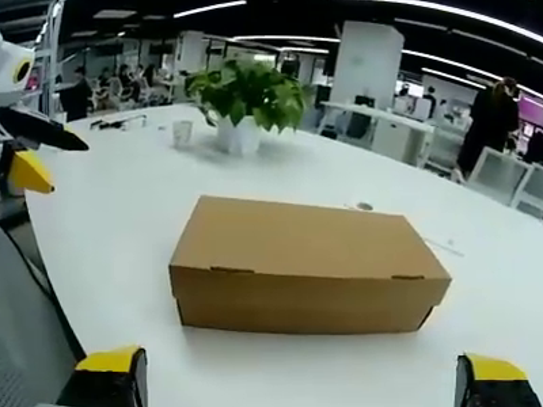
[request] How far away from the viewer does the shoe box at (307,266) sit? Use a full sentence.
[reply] Measured from the camera, the shoe box at (307,266) is 27 cm away.
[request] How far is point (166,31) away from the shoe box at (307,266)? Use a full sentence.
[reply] Point (166,31) and the shoe box at (307,266) sit about 690 cm from each other.
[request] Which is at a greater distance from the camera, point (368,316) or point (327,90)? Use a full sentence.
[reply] As for point (368,316) and point (327,90), the farther away is point (327,90).
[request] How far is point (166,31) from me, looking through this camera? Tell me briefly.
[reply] The camera depth at point (166,31) is 536 cm.
